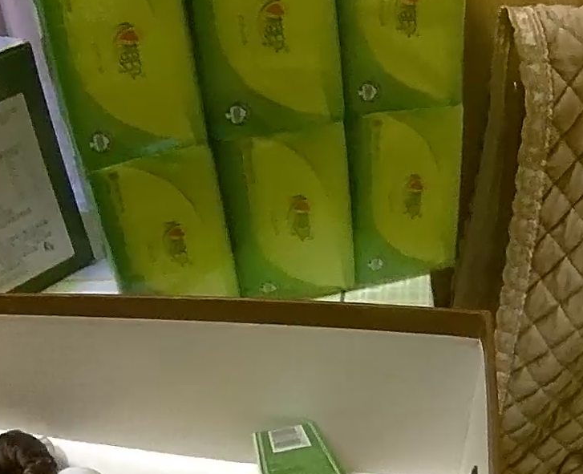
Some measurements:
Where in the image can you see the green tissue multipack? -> 258,107
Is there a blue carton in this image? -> no
